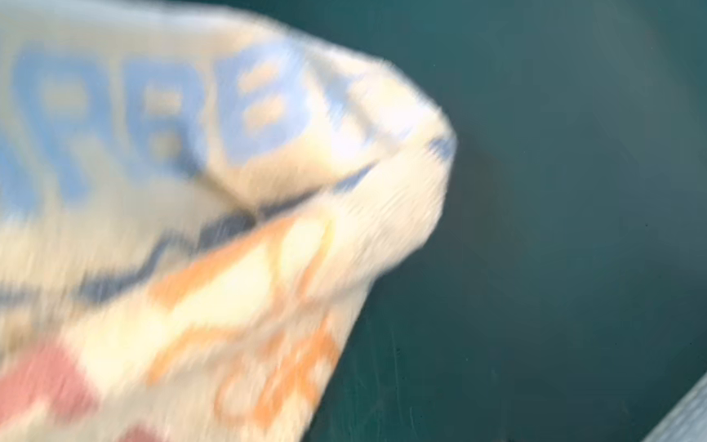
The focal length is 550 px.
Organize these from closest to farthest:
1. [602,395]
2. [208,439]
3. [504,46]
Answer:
[208,439], [602,395], [504,46]

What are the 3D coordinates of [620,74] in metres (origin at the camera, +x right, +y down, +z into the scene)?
(0.154, -0.079, 0.301)

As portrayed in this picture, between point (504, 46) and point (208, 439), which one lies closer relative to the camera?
point (208, 439)

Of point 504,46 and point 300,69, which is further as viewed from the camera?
point 504,46

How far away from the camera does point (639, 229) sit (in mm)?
278

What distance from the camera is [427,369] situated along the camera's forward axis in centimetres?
24.2

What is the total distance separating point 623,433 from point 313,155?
7.44 inches

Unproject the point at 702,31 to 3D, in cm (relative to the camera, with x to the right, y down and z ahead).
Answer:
(21.9, -11.1, 32.3)

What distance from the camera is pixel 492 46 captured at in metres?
0.290

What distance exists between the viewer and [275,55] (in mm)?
182

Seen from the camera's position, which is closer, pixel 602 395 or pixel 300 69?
pixel 300 69

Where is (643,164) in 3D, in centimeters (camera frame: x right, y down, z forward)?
(15.9, -3.0, 28.8)

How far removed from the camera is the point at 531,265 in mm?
262

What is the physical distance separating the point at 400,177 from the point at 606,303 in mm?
150

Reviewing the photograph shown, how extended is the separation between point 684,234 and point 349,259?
212 mm

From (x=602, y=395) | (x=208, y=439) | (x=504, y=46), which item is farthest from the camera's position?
(x=504, y=46)

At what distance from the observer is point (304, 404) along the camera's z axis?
198mm

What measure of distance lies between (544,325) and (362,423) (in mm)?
94

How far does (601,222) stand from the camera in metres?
0.274

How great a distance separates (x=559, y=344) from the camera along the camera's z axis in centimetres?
25.5

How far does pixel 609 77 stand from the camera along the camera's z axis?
0.299 meters

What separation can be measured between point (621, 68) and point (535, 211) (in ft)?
0.346

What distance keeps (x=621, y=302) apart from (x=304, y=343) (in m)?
0.165
